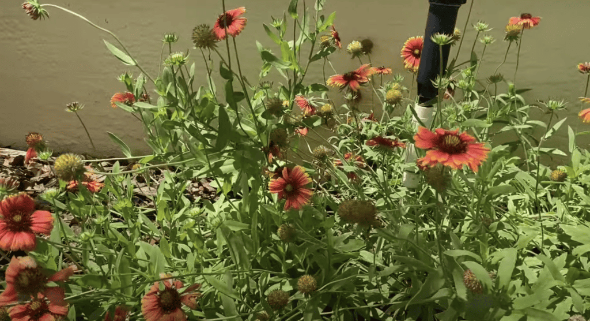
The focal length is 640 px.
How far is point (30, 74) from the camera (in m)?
1.332
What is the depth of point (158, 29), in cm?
122.3
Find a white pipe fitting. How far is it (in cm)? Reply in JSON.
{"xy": [411, 149], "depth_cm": 98.5}
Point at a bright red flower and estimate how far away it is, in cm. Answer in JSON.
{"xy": [450, 148], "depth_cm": 65.5}
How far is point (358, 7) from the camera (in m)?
1.149
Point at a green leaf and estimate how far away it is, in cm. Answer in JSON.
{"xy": [507, 268], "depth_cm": 70.6}
